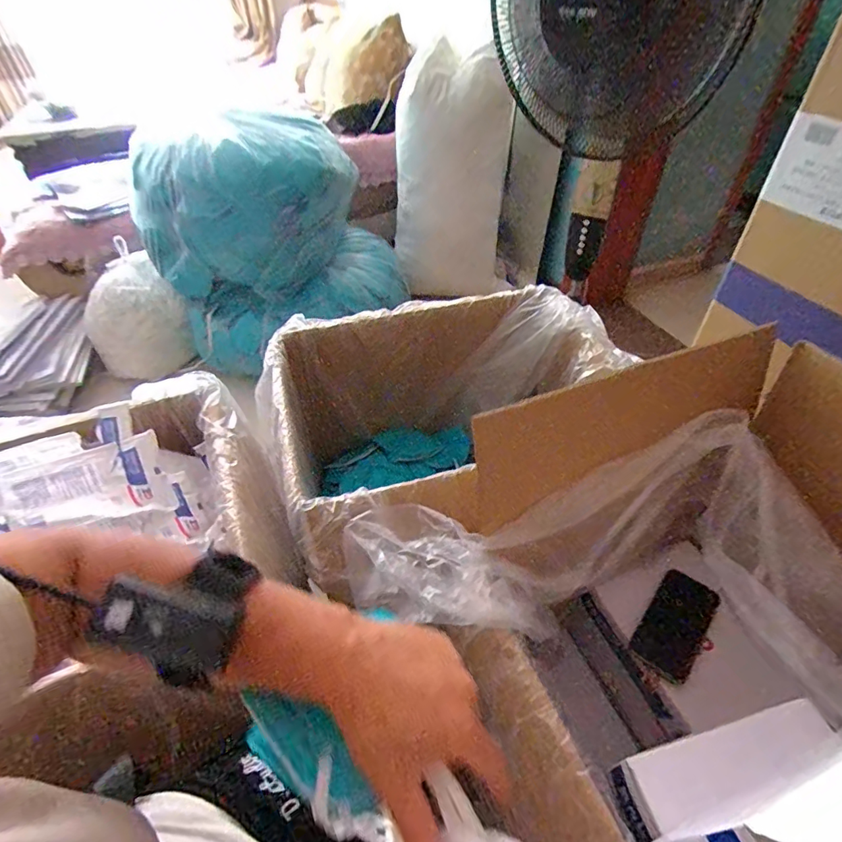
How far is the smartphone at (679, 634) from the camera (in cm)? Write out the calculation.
Edges: (702, 583), (653, 673)
True size parallel to the image plane ≈ 14.7 cm
Size in pixels = √((702 - 653)² + (673 - 583)²) = 102 px
Focal length ≈ 470 px
Distance = focal length · true size / size in pixels = 470 · 14.7 / 102 = 67.7 cm
